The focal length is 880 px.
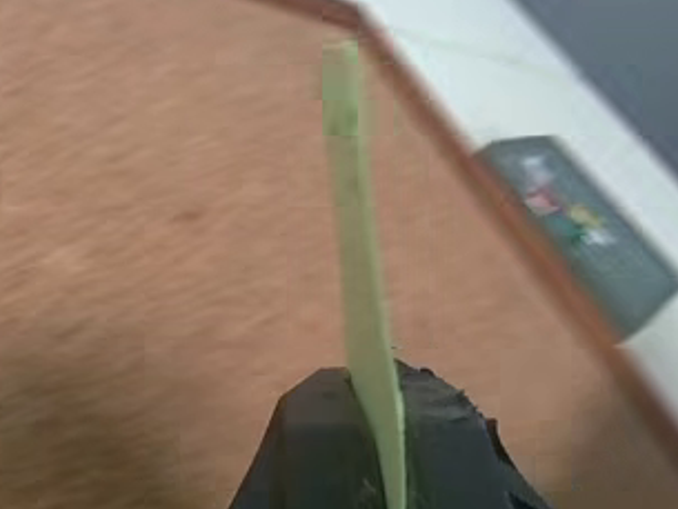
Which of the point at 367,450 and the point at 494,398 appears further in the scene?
the point at 494,398

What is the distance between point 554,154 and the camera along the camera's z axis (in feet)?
1.33

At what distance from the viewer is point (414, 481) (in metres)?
0.07

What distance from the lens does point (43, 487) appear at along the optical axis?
11.0 centimetres

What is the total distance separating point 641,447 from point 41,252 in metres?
0.17

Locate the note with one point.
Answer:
[354,203]

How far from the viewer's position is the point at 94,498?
0.373 feet

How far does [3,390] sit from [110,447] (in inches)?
0.66

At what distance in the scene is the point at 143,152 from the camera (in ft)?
0.59

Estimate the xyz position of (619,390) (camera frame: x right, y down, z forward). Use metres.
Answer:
(0.082, 0.040, 0.258)

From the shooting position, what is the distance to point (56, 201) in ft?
0.49

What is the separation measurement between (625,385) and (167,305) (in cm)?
16.1

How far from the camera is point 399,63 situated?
321 mm

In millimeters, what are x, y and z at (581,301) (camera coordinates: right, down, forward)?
(75, 15, 275)

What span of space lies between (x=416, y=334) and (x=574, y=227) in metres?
0.18

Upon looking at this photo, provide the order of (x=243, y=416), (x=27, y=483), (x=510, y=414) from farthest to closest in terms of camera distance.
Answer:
1. (x=510, y=414)
2. (x=243, y=416)
3. (x=27, y=483)

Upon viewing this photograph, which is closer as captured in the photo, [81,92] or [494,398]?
[81,92]

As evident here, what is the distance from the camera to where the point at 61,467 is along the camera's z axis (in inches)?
4.48

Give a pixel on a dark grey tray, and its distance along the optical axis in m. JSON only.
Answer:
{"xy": [590, 207], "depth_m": 0.387}
